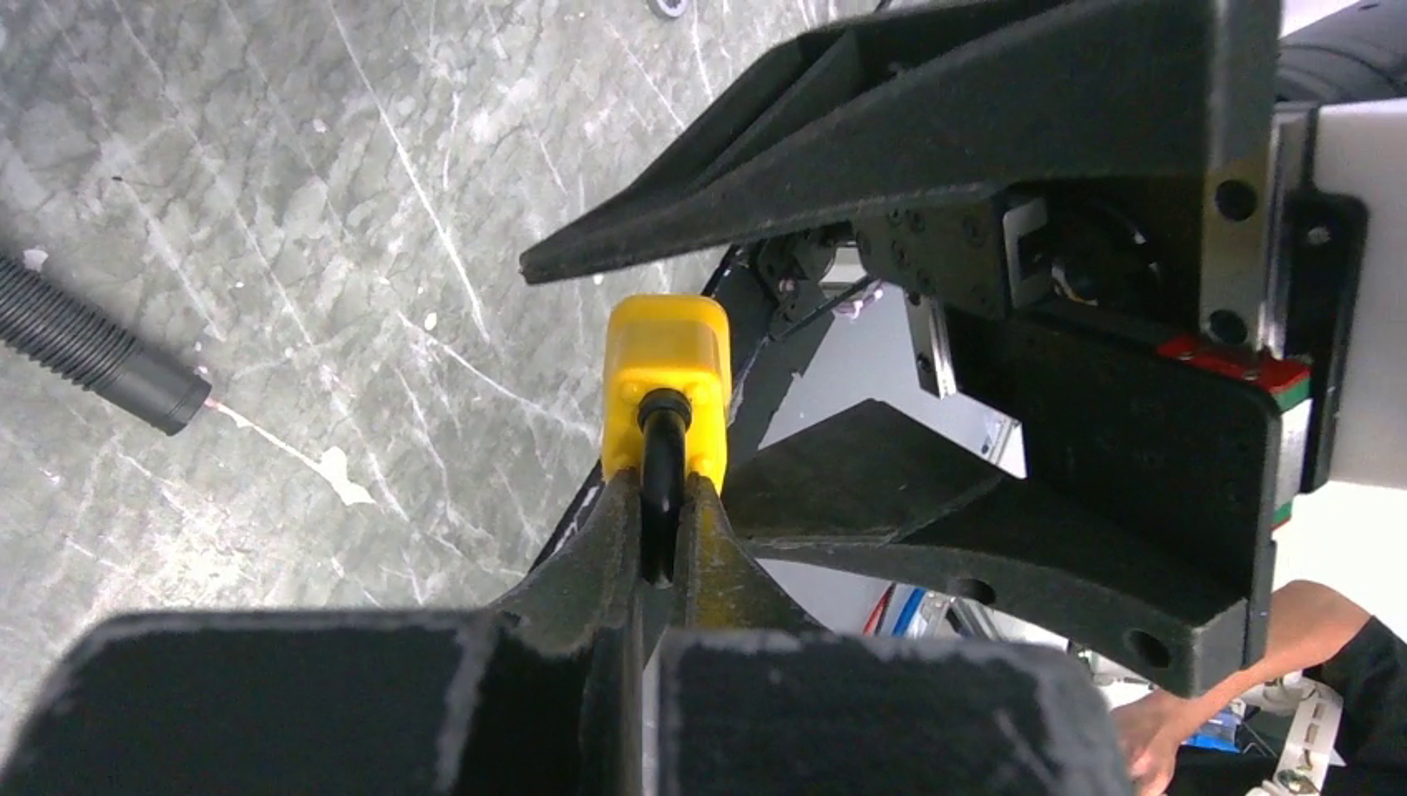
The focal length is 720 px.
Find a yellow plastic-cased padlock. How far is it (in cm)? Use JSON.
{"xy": [666, 332], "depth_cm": 15.0}
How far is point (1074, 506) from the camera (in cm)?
14.6
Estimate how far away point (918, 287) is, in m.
0.17
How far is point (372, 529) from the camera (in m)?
0.34
